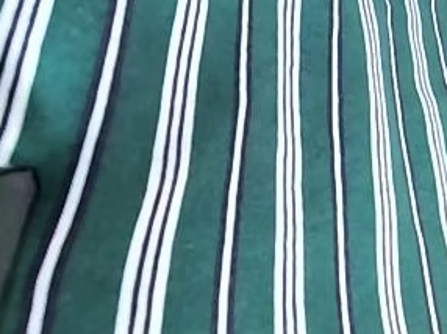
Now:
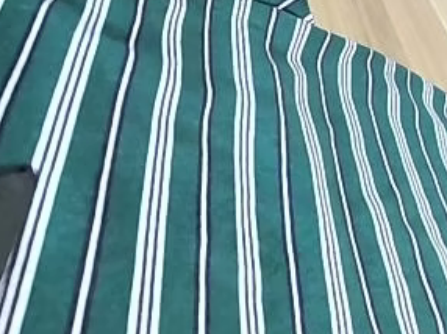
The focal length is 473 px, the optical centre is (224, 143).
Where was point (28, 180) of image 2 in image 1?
on the gripper
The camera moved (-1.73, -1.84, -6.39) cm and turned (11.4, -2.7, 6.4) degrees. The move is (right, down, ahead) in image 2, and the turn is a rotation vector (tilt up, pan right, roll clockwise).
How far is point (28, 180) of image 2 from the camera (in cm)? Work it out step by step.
Same point in image 1: it moves with the camera, so can't triangulate
Depth ≈ 8.8 cm
